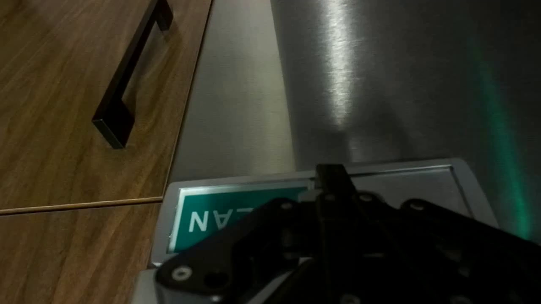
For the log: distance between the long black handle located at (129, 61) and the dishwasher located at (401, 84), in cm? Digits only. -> 23.7
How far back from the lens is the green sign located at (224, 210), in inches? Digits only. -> 7.2
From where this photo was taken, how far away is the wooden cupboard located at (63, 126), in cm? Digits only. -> 28.9
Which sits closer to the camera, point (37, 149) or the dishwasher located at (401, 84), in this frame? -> dishwasher located at (401, 84)
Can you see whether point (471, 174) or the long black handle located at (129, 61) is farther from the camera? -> long black handle located at (129, 61)
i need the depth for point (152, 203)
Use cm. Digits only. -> 22.2
